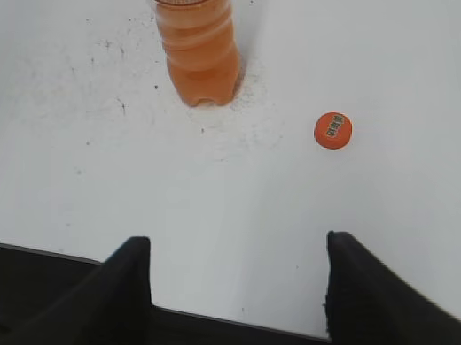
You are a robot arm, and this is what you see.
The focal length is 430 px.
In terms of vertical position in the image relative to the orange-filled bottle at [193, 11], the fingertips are further down.
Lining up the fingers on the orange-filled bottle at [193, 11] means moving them 2.6 cm to the left and 5.5 cm up.
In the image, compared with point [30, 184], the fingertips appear lower.
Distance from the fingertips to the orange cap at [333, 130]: 23.9 cm.
